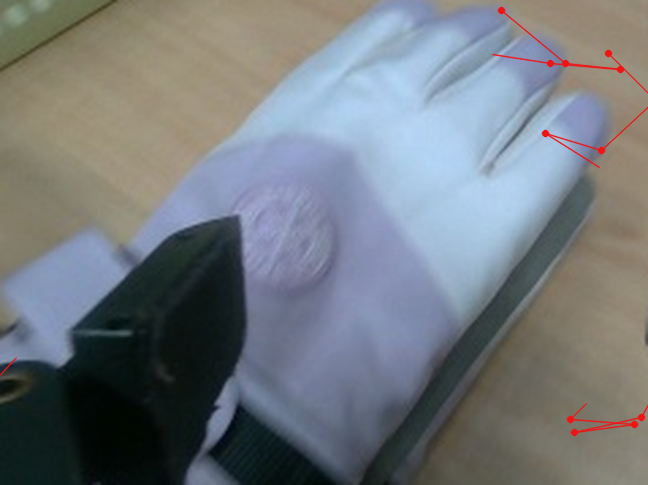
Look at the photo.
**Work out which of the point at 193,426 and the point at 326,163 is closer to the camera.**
The point at 193,426.

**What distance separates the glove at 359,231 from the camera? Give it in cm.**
16.1 cm.

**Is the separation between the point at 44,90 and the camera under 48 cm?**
Yes.

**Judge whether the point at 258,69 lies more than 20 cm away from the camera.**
Yes.

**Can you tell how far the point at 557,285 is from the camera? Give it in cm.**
22.2 cm.

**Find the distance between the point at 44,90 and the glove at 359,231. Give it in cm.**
22.1 cm.

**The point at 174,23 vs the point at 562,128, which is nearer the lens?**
The point at 562,128.

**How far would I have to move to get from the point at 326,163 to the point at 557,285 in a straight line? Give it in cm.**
11.2 cm.

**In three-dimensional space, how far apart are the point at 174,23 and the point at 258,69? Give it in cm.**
6.5 cm.

